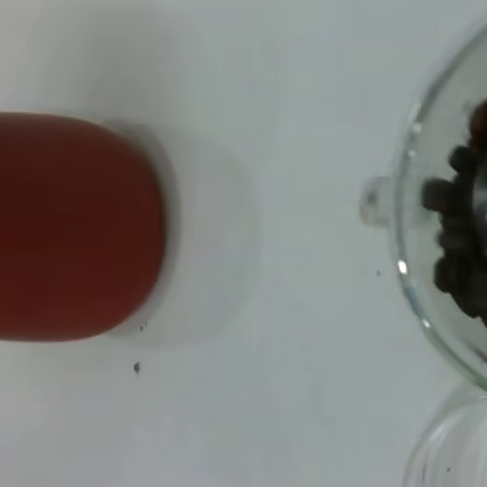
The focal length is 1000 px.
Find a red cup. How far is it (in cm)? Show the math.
Location: (20, 222)
Endpoints: (13, 339), (23, 115)
Apparent size = √((23 - 13)² + (339 - 115)²) = 224 px
Real size ≈ 8.7 cm
Distance from the camera = focal length · real size / apparent size = 1000 · 8.7 / 224 = 38.8 cm
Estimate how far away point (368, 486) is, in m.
0.33
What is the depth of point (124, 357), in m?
0.43
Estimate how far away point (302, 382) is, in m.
0.35
